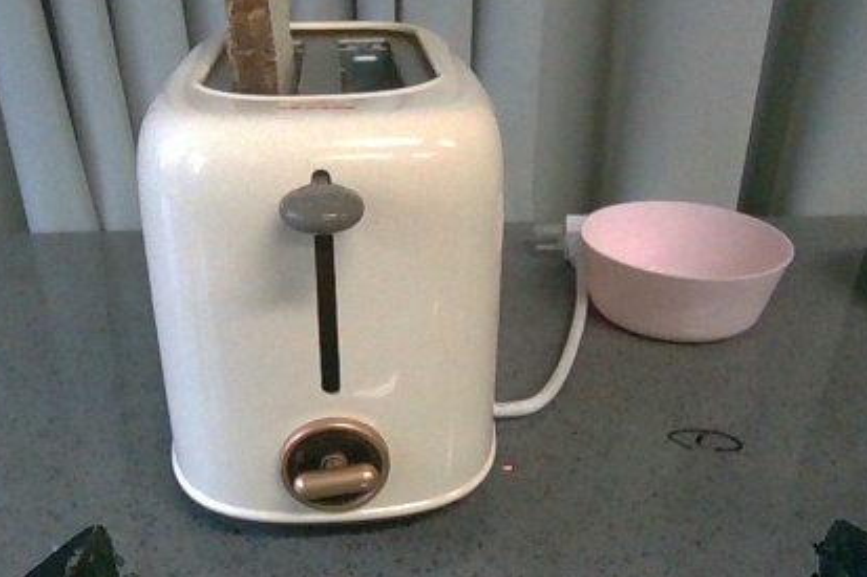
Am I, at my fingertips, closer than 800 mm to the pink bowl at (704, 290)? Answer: Yes
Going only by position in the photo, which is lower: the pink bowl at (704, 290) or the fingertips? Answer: The fingertips are lower in the photo.
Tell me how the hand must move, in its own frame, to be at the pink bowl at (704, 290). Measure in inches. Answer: The gripper should go 6.4 in right, 4.5 in down and 12.4 in forward.
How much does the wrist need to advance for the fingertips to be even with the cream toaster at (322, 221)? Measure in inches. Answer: 5.5 in along the approach axis.
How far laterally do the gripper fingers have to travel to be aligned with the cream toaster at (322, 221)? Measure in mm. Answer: Approximately 23 mm left.
